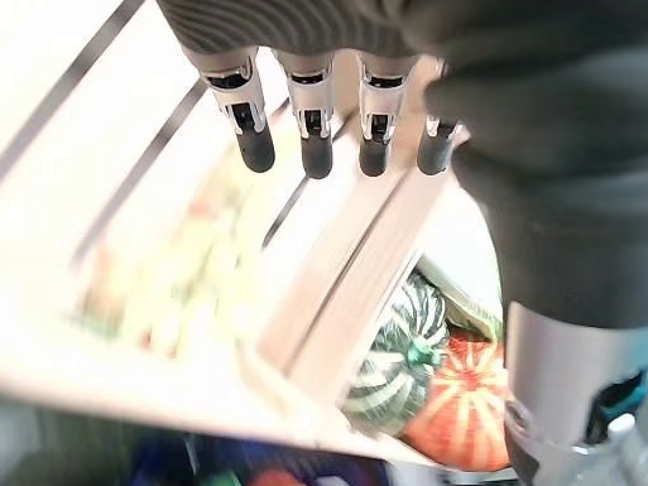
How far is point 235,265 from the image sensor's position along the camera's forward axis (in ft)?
1.18

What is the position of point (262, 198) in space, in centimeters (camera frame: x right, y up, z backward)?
(-6.3, 4.5, -40.9)

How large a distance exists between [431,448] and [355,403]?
0.708 ft

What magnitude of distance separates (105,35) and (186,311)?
0.22 metres

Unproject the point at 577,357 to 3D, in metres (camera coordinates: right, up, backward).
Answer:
(0.043, -0.019, -0.063)

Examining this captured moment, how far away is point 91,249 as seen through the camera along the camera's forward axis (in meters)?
0.34

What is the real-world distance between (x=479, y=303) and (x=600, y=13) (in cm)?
53.8

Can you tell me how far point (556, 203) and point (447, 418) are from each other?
1.929 ft

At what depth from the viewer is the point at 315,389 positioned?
0.40 m

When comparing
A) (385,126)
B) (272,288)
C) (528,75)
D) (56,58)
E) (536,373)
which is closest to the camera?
(528,75)

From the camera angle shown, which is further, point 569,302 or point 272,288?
point 272,288

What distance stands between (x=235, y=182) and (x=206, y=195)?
30mm

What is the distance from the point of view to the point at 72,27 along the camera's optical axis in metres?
0.31

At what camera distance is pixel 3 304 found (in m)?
0.25

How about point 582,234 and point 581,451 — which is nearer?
point 582,234

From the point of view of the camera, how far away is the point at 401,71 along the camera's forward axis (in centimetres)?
12.7

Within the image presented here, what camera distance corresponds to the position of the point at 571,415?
7.1 cm

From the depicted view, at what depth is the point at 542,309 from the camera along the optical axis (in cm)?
6.2

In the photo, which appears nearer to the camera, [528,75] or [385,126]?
[528,75]

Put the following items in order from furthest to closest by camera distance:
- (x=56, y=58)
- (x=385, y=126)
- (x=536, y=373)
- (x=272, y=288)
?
(x=272, y=288) → (x=56, y=58) → (x=385, y=126) → (x=536, y=373)

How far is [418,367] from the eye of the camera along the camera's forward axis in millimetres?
485

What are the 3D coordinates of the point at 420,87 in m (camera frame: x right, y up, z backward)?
(0.098, 0.158, -0.415)

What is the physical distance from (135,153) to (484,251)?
44.2cm
